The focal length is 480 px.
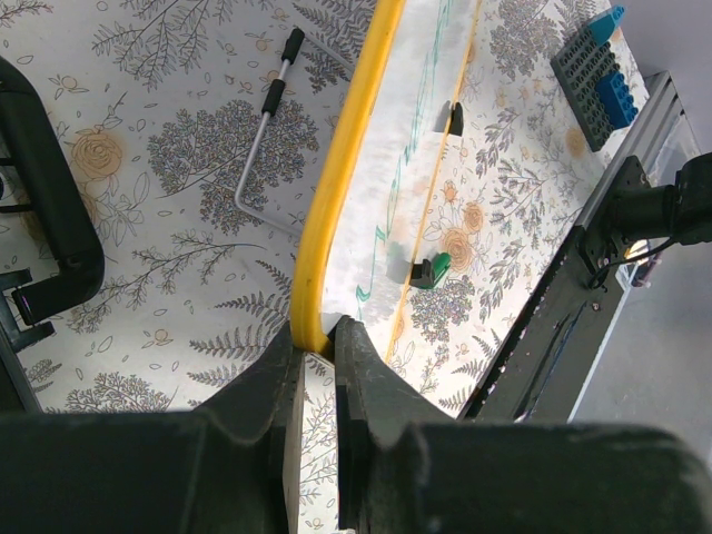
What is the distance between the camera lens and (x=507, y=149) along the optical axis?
51.6 cm

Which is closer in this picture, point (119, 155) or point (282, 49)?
point (119, 155)

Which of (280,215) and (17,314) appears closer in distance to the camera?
(17,314)

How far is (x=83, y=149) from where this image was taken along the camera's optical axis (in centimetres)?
27.3

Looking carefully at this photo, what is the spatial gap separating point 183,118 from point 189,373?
16.6cm

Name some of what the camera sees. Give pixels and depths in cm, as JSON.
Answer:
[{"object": "dark brick block", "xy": [595, 67], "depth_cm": 62.4}, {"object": "whiteboard", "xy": [337, 200], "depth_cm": 10.4}, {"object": "bent metal rod", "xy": [250, 161], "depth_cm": 33.6}]

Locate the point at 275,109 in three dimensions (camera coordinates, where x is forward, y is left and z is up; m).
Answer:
(0.348, 0.059, 0.115)

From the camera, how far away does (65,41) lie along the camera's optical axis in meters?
0.271

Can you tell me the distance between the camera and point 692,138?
2.671 feet

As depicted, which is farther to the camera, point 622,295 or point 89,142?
point 622,295

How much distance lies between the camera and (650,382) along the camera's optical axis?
65.9 centimetres

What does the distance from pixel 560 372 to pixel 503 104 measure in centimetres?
29.8

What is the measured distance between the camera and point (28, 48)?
0.260 meters

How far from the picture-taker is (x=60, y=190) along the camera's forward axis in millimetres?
247

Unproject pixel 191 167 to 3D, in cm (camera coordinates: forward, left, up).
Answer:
(31.1, 10.9, 6.6)

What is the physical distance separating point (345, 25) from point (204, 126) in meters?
0.162

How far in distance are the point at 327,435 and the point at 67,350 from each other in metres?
0.189

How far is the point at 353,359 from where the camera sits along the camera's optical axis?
10.6 centimetres
